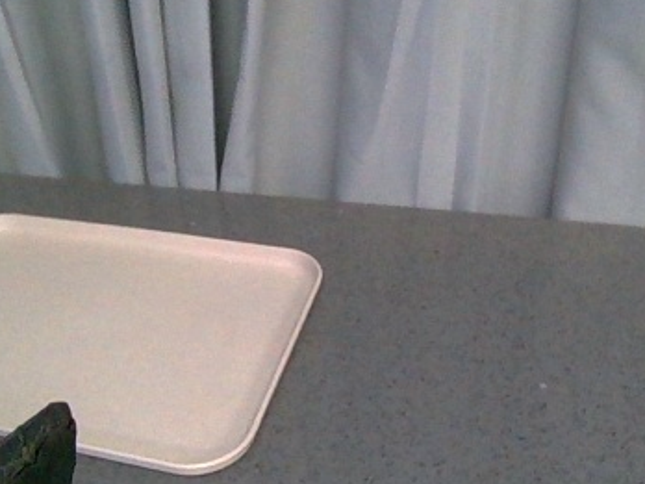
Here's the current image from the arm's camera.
Operator: Say how much deeper the spot at pixel (488, 177) sits than the spot at pixel (449, 401).
Robot: 18.9 cm
Operator: closest to cam between the spot at pixel (28, 177) and the spot at pixel (2, 368)?
Robot: the spot at pixel (2, 368)
Operator: Range to the spot at pixel (60, 63)?
Robot: 67.2 cm
Operator: Between the spot at pixel (206, 332) and the spot at pixel (369, 125), which is nearer the lens?
Robot: the spot at pixel (206, 332)
